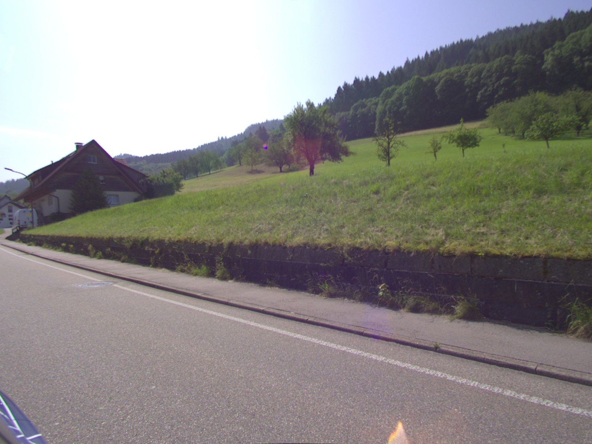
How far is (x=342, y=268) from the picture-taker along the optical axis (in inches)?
277

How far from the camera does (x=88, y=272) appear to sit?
40.4ft

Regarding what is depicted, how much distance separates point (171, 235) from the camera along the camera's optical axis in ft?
39.6

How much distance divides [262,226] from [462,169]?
5004mm

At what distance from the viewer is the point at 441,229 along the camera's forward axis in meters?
6.26

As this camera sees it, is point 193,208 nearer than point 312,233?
No

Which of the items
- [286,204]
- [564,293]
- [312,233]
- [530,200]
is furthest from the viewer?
[286,204]

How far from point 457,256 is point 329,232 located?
2.70 metres

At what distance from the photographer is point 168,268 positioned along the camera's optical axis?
37.7ft

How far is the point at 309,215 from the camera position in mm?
8895

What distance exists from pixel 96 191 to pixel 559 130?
187 ft

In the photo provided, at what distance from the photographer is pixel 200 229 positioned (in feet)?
36.6

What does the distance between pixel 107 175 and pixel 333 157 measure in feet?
106

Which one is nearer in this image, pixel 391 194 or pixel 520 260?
pixel 520 260

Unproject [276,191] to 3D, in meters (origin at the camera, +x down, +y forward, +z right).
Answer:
(-1.00, 12.32, -0.63)

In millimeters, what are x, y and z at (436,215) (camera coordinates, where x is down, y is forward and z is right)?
(-111, 6803, 2581)

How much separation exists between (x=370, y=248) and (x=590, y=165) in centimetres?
423

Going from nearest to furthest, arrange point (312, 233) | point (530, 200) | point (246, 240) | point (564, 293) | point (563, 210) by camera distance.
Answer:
point (564, 293) → point (563, 210) → point (530, 200) → point (312, 233) → point (246, 240)

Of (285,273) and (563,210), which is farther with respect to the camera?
(285,273)

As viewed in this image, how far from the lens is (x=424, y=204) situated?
741cm

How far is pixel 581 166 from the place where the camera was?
22.0 ft

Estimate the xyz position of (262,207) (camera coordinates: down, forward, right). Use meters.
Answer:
(-0.43, 10.87, -0.98)

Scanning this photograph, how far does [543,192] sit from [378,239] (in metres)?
2.96
